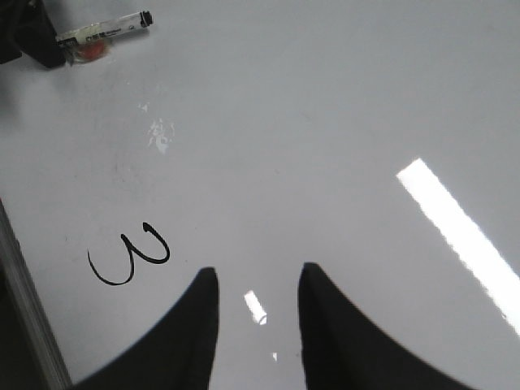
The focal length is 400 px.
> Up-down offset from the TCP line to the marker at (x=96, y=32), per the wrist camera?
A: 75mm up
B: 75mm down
A
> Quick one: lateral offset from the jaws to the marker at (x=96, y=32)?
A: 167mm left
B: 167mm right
A
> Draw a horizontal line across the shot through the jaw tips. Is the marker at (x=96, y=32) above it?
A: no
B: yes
B
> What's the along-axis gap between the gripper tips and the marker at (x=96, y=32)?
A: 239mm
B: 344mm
B
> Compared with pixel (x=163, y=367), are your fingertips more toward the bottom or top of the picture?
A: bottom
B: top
B
